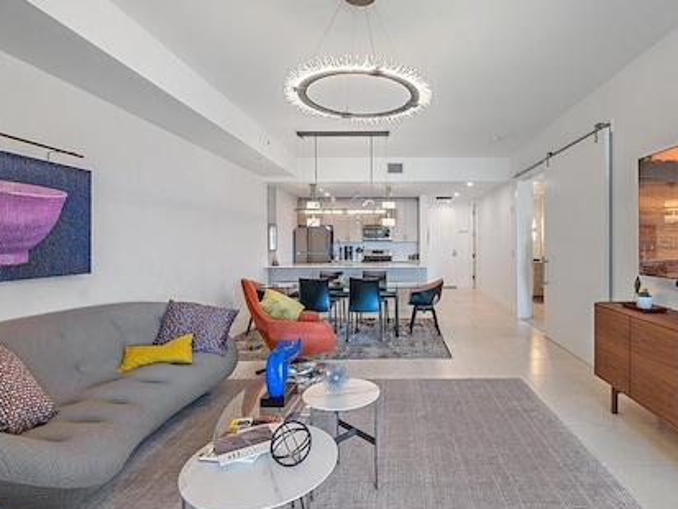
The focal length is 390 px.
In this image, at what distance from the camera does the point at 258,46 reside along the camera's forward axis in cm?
347

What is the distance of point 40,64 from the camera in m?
3.23

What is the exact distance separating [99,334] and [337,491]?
7.45 feet

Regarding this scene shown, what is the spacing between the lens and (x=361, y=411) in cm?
334

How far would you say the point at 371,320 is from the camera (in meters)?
7.16

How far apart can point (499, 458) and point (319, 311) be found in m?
3.75

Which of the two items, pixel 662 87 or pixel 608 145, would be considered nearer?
pixel 662 87

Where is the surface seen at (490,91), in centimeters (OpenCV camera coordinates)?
(171, -182, 408)

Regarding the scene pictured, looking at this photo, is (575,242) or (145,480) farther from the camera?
(575,242)

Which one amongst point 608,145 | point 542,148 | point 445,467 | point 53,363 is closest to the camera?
point 445,467

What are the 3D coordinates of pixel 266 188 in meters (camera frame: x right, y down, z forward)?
(-1.33, -1.34, 8.14)

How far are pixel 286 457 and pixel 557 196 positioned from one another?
15.3 feet

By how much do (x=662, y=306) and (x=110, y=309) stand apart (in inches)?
181

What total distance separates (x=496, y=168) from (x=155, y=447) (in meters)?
6.66

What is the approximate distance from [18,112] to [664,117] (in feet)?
16.1

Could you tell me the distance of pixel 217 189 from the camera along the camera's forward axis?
614 centimetres

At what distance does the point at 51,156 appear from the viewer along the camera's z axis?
11.3 feet

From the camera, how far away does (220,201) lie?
6.25 metres

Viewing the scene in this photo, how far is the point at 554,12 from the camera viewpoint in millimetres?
2587

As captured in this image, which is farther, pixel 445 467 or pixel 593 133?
pixel 593 133

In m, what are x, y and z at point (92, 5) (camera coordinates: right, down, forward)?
(-1.57, -1.64, 2.85)

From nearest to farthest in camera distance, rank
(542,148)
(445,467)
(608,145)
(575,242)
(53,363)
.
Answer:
(445,467) < (53,363) < (608,145) < (575,242) < (542,148)

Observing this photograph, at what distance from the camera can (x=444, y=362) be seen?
4.57 m
